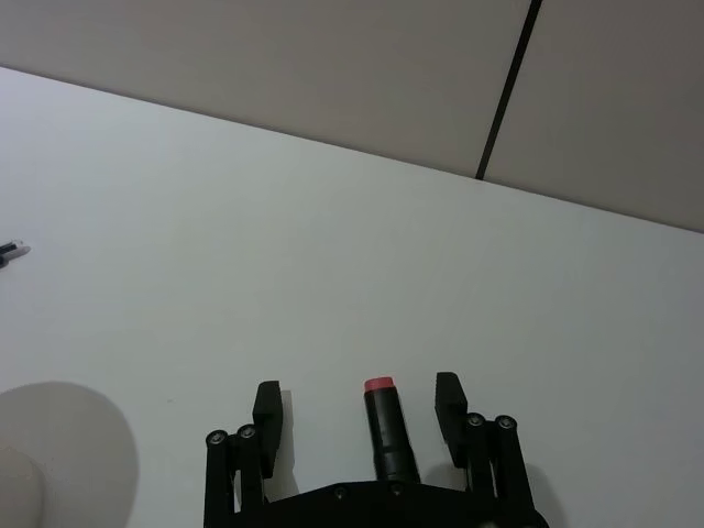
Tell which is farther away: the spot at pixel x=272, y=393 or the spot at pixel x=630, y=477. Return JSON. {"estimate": "spot at pixel x=630, y=477"}
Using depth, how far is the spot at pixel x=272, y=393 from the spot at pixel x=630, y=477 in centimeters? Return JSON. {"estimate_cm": 16.5}
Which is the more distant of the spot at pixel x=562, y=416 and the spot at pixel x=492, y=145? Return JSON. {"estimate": "spot at pixel x=492, y=145"}
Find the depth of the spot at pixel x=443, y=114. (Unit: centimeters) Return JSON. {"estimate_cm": 24.4}
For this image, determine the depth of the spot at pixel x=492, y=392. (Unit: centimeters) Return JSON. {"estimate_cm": 21.5}
